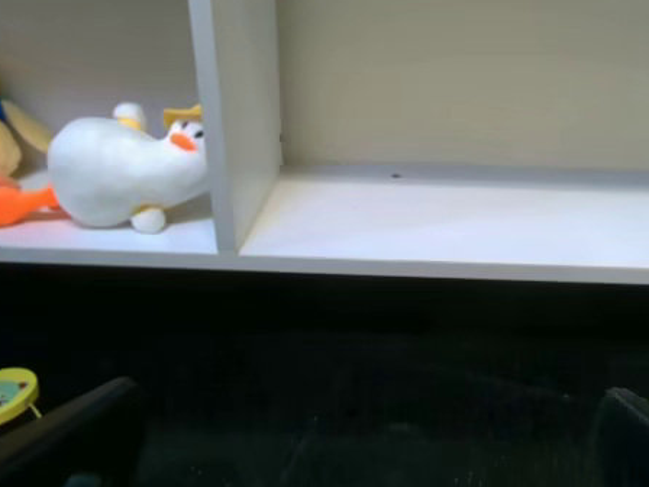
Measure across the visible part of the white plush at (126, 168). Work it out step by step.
True span ≈ 6.5 cm
Edges: (125, 220), (128, 127)
Span in pixels = √((128 − 125)² + (220 − 127)²) = 93 px
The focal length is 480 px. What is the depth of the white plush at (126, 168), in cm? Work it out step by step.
Distance = focal length × true span / span in pixels = 480 × 6.5 / 93 = 33.5 cm
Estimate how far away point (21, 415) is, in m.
0.289
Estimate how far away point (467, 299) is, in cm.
42.3
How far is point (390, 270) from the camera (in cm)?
31.5
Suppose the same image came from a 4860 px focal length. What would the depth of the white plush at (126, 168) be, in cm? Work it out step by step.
Distance = focal length × true span / span in pixels = 4860 × 6.5 / 93 = 339.7 cm
